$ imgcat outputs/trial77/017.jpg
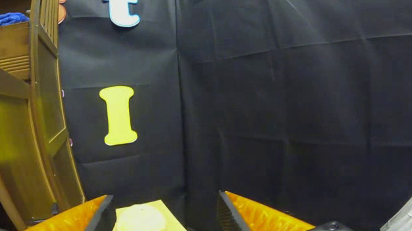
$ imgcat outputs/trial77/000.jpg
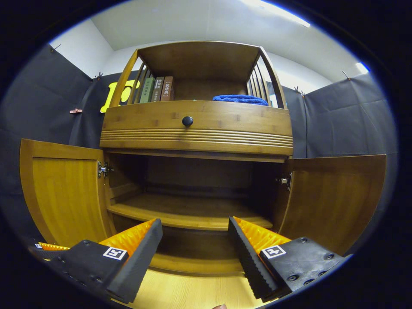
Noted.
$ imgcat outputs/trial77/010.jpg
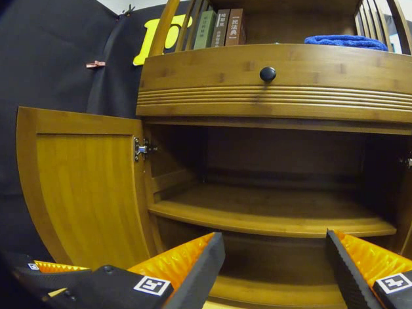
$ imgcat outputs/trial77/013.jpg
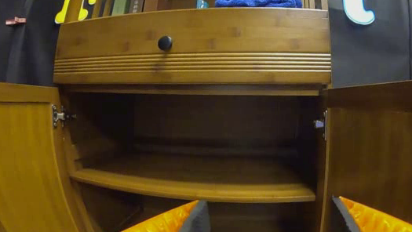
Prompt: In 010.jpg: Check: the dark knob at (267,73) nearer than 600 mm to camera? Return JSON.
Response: {"result": true}

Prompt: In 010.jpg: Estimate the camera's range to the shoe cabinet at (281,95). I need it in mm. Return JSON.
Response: {"result_mm": 305}

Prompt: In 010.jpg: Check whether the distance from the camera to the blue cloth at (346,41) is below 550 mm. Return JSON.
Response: {"result": true}

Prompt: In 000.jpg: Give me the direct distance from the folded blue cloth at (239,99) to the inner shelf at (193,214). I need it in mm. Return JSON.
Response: {"result_mm": 484}

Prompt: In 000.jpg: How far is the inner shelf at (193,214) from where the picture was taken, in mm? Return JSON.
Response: {"result_mm": 441}

